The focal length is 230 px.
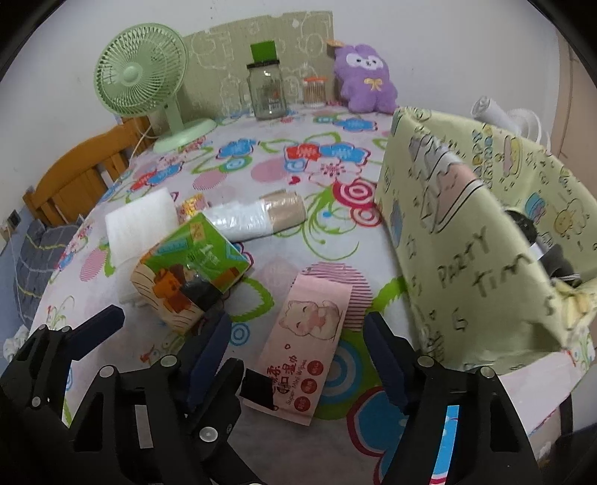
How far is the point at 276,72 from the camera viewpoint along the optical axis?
36.3 centimetres

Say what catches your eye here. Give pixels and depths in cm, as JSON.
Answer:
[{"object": "cloth", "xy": [284, 261], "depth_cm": 17.5}]

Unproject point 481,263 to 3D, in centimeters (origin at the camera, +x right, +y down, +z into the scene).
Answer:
(6.2, 0.3, 5.9)

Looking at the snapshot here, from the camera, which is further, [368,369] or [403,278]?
[403,278]

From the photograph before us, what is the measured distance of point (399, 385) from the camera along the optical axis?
6.5 cm

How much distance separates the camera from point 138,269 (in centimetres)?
12.6

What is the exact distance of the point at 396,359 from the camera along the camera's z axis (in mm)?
72

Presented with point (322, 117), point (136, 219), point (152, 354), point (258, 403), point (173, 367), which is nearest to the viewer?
point (173, 367)

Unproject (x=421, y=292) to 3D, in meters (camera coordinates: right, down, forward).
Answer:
(0.067, 0.020, 0.110)

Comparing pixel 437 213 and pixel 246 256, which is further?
pixel 246 256

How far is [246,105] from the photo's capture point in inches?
20.58

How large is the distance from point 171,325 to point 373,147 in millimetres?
321

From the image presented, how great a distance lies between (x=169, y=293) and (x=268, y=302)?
6.8 centimetres

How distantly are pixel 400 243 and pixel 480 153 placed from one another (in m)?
0.112

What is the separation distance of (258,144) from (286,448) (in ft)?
1.262

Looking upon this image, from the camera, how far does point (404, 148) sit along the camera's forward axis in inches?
4.52

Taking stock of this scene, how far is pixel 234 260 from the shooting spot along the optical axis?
153 millimetres

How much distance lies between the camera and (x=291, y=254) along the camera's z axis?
0.179m
